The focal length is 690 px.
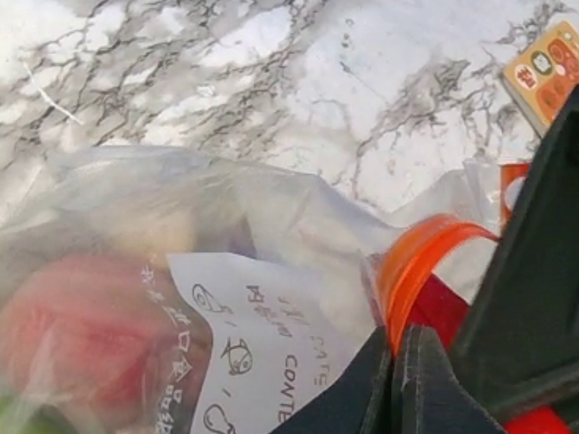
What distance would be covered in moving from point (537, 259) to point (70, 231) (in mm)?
254

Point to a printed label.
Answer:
(265, 359)

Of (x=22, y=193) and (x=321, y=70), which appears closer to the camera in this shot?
(x=22, y=193)

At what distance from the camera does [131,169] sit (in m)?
0.375

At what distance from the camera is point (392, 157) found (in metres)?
0.457

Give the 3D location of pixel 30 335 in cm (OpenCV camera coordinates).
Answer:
(-10.7, 5.1, 31.5)

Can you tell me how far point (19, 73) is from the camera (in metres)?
0.383

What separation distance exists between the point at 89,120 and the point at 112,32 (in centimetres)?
5.6

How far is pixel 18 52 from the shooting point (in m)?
0.386

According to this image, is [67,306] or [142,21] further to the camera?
[142,21]

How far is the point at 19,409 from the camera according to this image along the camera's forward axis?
0.304 meters

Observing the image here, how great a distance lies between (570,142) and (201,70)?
0.985ft

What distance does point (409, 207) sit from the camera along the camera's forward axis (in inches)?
16.98

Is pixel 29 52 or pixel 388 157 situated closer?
pixel 29 52

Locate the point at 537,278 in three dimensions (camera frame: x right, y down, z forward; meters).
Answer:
(0.055, 0.014, 0.146)

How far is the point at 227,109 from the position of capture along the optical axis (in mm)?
422

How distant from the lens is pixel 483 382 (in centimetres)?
14.2

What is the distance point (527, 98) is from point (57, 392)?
38.7 cm
